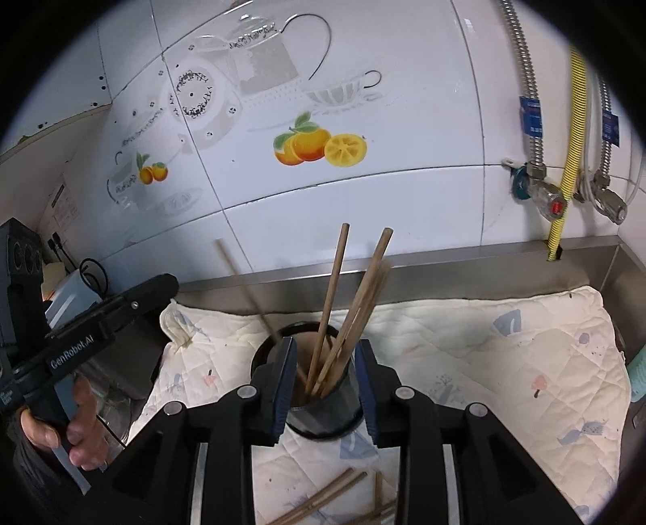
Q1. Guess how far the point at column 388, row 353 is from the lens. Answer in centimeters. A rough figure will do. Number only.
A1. 32

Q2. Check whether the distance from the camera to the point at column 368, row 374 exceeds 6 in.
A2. no

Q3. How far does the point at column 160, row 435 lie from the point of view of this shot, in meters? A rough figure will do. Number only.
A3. 0.05

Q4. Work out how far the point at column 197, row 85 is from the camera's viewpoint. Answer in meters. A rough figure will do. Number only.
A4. 0.19

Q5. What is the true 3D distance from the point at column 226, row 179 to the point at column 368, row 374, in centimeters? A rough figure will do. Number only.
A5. 28

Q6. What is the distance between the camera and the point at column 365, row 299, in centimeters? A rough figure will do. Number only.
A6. 21

